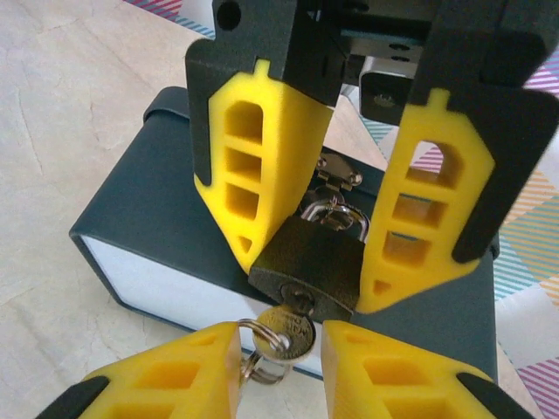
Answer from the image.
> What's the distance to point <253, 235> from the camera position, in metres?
0.100 m.
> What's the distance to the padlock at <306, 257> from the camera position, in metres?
0.101 m.
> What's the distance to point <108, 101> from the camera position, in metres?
0.328 m.
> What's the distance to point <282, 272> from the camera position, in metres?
0.098 m.
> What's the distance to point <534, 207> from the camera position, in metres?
0.459 m.
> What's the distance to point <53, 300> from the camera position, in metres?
0.204 m.
